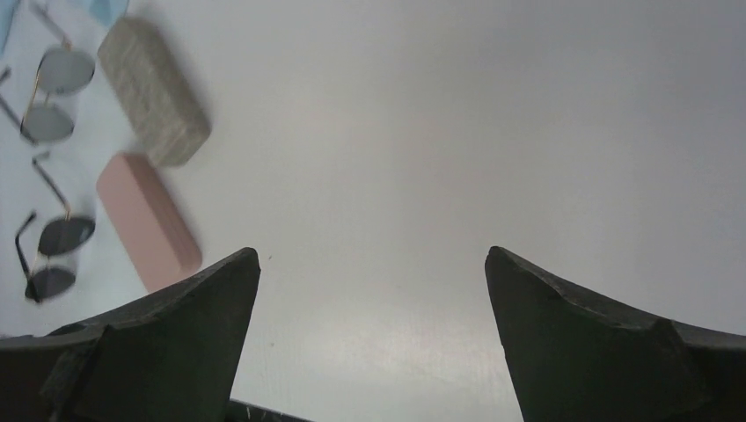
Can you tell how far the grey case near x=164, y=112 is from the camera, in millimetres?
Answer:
371
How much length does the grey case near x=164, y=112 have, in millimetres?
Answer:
161
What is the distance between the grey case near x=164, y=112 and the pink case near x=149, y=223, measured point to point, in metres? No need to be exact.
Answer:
0.12
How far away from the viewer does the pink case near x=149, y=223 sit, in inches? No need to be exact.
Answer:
16
